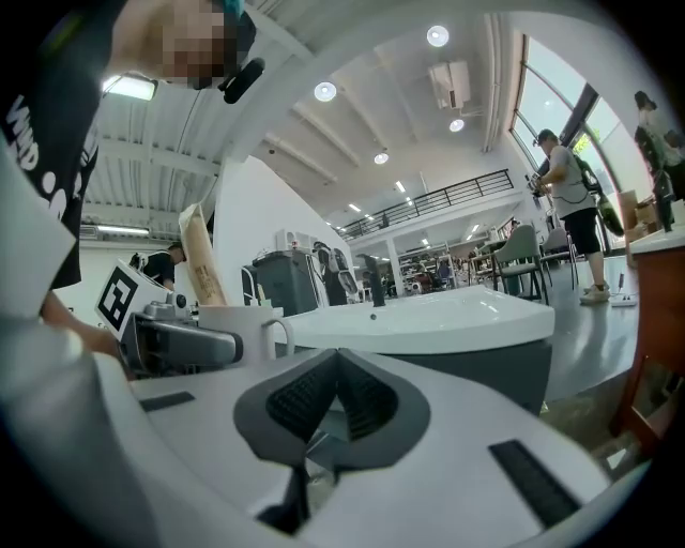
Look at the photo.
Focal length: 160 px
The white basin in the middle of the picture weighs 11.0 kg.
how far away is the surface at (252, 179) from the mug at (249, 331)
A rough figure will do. 3.6 metres
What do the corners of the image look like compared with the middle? The corners are black, while the middle is brightly lit.
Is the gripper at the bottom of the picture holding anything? No, there doesn't seem to be anything held between its jaws.
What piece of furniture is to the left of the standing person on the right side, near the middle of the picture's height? A green chair
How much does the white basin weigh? The white basin weighs 11.0 kg.
